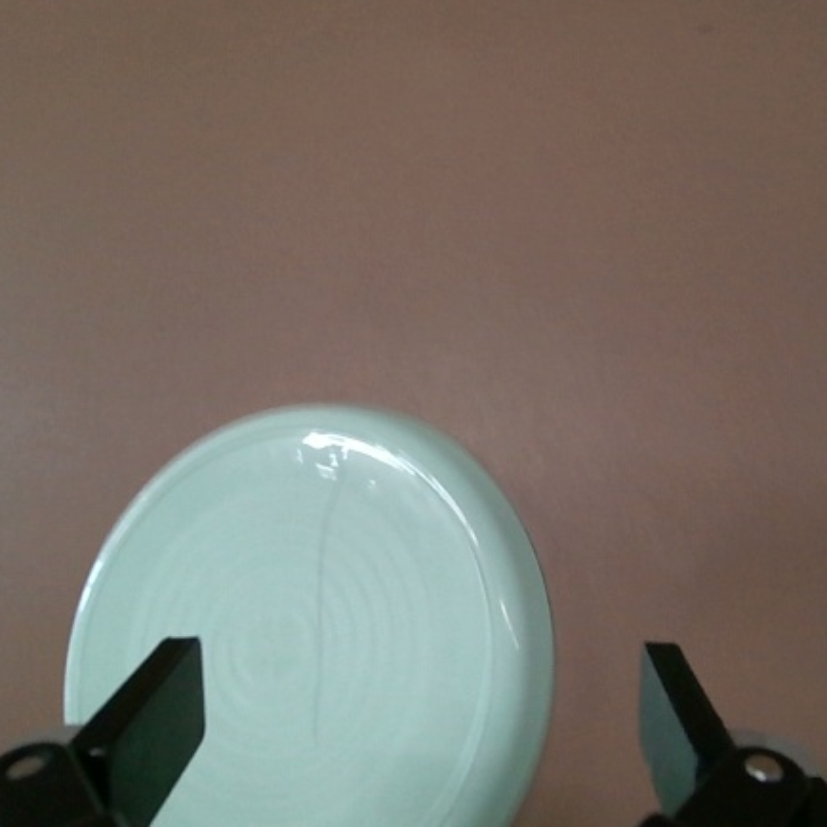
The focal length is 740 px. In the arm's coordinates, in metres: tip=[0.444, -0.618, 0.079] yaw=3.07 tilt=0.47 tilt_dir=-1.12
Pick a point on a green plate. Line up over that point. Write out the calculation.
Green plate: at (351, 570)
Where the gripper would land: (498, 644)
Error right in the picture ≈ -0.052 m
Error up in the picture ≈ 0.025 m
Picture right, in the arm's axes = (cos(yaw), sin(yaw)) = (cos(3.07), sin(3.07)) = (-0.997, 0.072)
Picture up, in the arm's axes = (-sin(yaw), cos(yaw)) = (-0.072, -0.997)
Move = error right * picture right + error up * picture up = -0.052 * (-0.997, 0.072) + 0.025 * (-0.072, -0.997) = (0.050, -0.029) m
Goal = tip + move = (0.444, -0.618) + (0.050, -0.029) = (0.494, -0.647) m
Length of the move = sqrt(0.050^2 + (-0.029)^2) = 0.058 m
Lined up before moving (within 0.02 m)? 0.058 >= 0.02, so no
